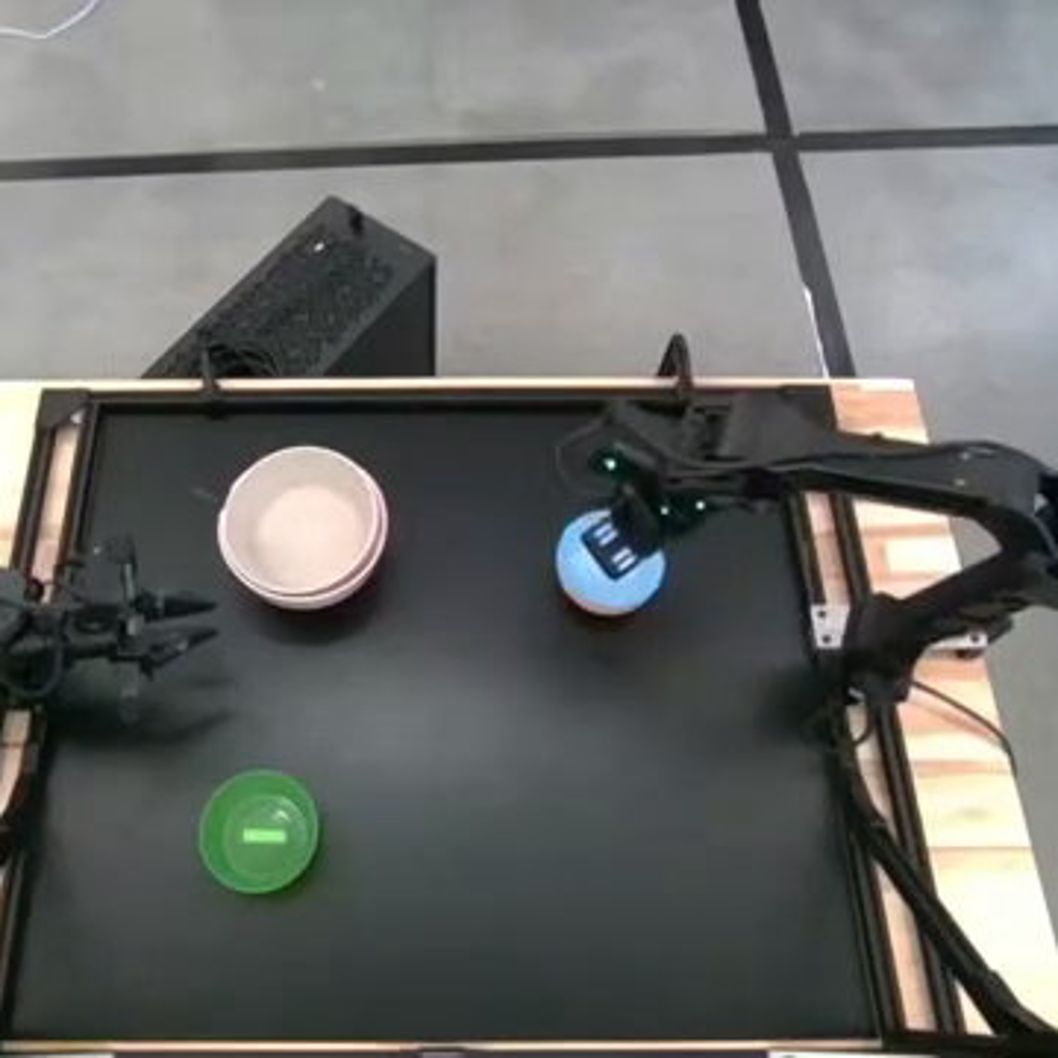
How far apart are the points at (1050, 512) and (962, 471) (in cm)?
9.4
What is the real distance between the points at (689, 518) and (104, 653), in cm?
55.9
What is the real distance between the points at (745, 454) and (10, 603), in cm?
61.5
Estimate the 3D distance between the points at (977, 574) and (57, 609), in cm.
81.2
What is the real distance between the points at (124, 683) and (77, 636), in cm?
6.7
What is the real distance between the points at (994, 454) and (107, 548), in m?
0.774
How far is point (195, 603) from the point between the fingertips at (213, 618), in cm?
2.3
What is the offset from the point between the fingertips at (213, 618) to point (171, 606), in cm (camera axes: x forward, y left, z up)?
-0.2, 4.0, 1.2
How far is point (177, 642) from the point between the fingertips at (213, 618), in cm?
4.4
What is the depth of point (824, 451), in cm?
71.4
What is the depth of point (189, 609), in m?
0.933
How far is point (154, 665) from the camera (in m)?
0.908
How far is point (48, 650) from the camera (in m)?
0.865
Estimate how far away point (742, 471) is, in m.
0.729
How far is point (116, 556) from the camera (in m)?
0.920
